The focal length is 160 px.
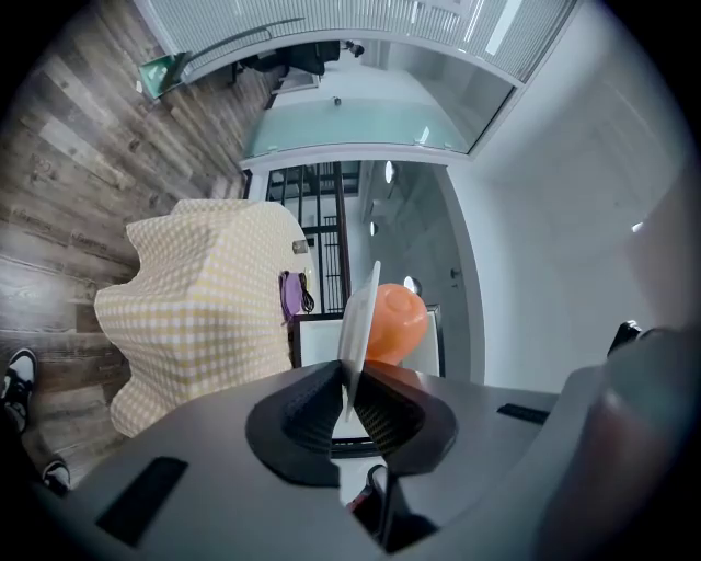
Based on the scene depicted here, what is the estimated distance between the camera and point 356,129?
1.192 m

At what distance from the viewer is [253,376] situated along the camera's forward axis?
25.3 cm

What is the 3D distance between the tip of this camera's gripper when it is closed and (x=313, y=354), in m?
0.384

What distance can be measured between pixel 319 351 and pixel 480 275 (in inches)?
55.56

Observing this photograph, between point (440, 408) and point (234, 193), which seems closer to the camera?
point (440, 408)

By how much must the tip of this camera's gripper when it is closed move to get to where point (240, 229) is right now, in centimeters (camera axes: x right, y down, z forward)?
(-20.2, -14.5, 15.0)

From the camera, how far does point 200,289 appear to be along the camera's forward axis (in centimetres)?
16.9

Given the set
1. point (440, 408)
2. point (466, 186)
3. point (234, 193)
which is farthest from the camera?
point (466, 186)

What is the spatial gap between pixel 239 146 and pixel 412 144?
1.553 m

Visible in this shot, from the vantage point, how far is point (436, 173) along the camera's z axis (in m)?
1.519

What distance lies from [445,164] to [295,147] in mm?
1434

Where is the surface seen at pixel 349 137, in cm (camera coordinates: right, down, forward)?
(1.4, -124.5, 117.2)

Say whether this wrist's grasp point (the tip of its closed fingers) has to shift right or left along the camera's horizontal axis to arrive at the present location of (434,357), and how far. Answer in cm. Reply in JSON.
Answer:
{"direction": "right", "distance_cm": 24.2}

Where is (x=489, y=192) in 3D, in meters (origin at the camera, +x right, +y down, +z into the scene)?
(1.545, -0.972, 1.361)

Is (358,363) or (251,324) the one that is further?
(251,324)

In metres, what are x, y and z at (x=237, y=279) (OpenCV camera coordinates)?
(-0.187, -0.001, 0.247)

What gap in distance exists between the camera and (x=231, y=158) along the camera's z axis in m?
1.010

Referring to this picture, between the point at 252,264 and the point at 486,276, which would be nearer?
the point at 252,264

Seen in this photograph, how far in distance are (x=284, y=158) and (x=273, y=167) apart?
0.147 m

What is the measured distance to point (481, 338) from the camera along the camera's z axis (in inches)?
43.37

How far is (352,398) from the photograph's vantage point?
92mm

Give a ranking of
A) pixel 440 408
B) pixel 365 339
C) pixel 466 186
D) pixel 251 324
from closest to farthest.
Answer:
pixel 440 408
pixel 365 339
pixel 251 324
pixel 466 186

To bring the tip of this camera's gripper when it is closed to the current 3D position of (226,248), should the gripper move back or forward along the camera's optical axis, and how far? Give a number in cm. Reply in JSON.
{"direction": "forward", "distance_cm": 11.2}

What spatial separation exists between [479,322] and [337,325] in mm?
1327

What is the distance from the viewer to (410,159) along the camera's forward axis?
4.236 ft

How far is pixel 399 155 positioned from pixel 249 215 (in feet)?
5.042

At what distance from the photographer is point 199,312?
163 millimetres
